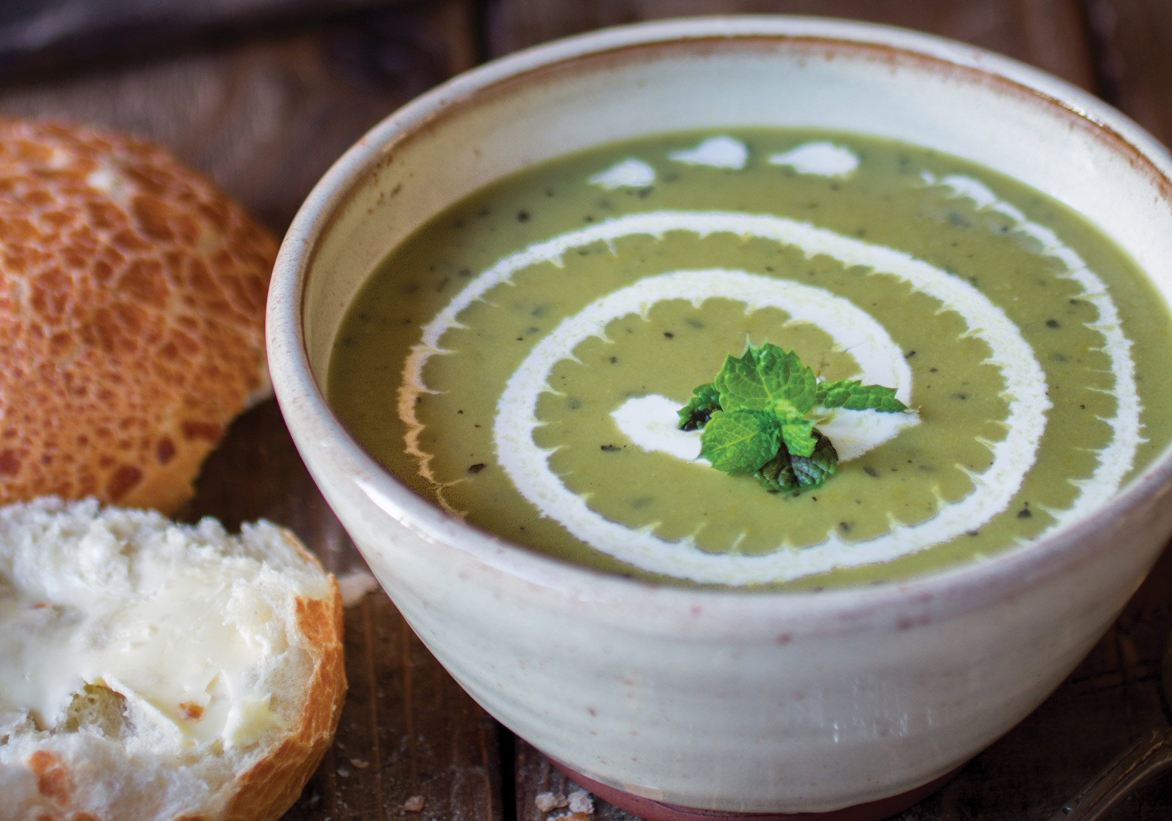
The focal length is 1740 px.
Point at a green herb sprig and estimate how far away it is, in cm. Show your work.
Pixel: (774, 417)
Opposite edges: (681, 422), (908, 410)
Apparent size = √((908 − 681)² + (422 − 410)²) = 227 px
Actual size ≈ 3.5 cm
Distance = focal length × actual size / apparent size = 1740 × 3.5 / 227 = 26.8 cm
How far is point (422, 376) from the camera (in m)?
0.29
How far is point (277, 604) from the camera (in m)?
0.29
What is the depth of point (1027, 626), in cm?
22.7
